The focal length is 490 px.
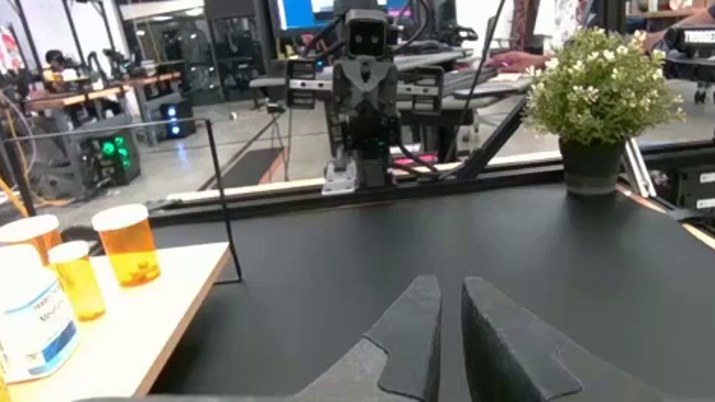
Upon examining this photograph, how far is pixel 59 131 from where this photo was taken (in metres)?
4.519

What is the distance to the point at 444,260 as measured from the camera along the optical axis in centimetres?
53.6

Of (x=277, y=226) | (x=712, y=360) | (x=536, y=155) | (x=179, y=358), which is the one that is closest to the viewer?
(x=712, y=360)

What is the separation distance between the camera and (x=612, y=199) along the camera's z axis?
0.639 m

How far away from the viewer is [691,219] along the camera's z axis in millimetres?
541

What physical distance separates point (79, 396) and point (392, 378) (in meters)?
0.334

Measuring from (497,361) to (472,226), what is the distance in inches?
21.83

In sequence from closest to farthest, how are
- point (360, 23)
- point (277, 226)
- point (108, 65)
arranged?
point (360, 23)
point (277, 226)
point (108, 65)

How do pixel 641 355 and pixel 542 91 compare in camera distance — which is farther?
pixel 542 91

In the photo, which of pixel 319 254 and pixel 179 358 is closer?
pixel 179 358

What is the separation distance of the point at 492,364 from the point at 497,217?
0.578 metres

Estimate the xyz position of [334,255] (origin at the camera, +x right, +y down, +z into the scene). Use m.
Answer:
(-0.026, 0.065, 0.589)

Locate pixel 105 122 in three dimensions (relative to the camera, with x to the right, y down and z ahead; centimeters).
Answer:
(-239.6, -75.1, 493.8)

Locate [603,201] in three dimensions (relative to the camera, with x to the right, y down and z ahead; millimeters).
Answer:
(333, 0, 637)

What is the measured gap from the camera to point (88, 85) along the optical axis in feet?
15.645

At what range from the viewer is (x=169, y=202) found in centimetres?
83.0

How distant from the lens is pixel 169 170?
486.3 cm

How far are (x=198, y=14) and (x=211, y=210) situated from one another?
4660 mm

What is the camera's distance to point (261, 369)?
1.308 ft

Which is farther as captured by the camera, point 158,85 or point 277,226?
point 158,85

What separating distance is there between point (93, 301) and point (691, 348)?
47.4 centimetres

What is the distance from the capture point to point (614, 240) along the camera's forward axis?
0.522 metres

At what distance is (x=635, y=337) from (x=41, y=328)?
430mm
